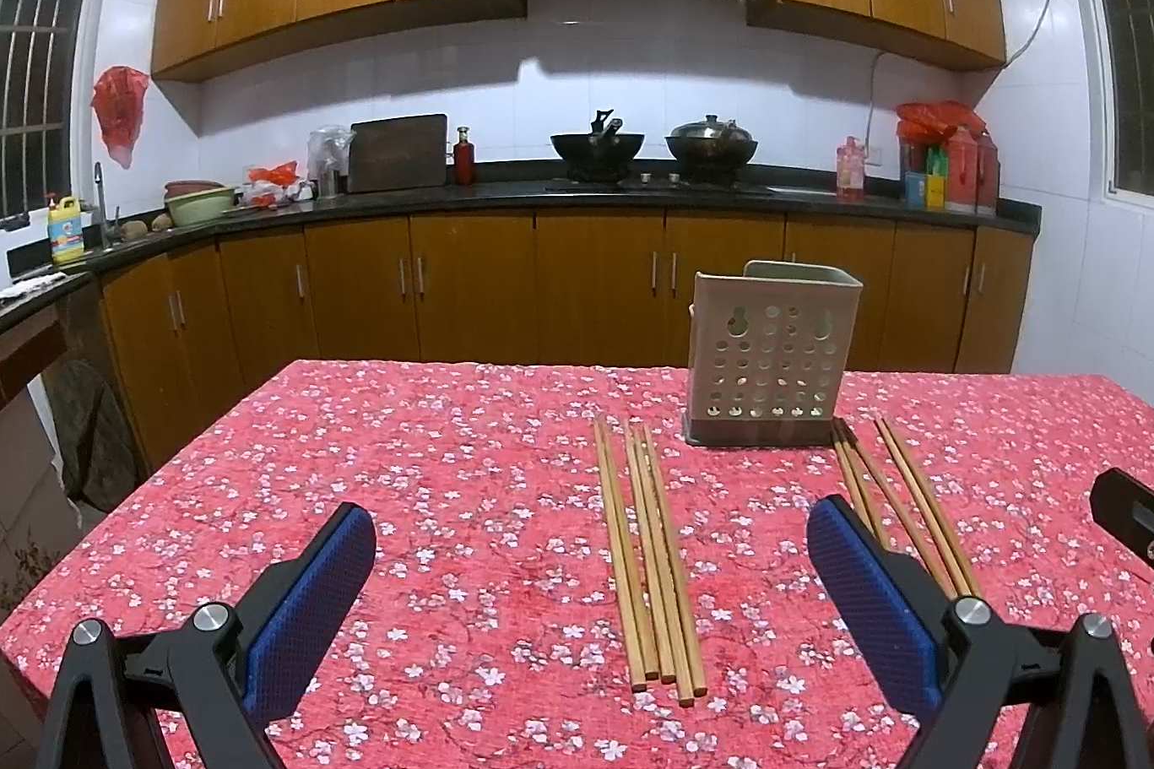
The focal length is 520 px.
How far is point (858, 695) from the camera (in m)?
0.19
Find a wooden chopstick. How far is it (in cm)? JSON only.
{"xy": [657, 478], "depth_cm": 37.1}
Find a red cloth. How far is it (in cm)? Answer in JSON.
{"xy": [468, 737], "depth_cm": 17.8}
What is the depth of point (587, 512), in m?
0.34
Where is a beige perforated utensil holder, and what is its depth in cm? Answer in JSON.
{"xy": [773, 329], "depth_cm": 38.3}
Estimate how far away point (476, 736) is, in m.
0.18
